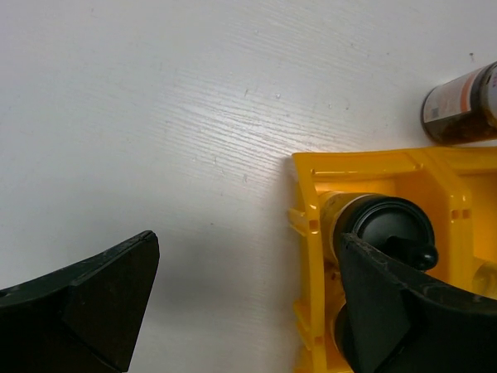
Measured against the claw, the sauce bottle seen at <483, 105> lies right.
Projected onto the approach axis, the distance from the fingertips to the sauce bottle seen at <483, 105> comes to 5.2 in.
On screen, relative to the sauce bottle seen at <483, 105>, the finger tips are lower.
